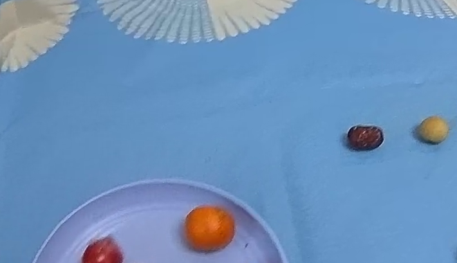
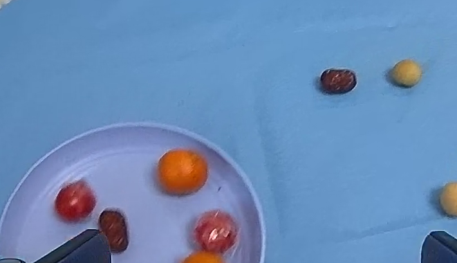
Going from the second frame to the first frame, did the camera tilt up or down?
up
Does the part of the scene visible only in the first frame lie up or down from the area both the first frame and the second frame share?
up
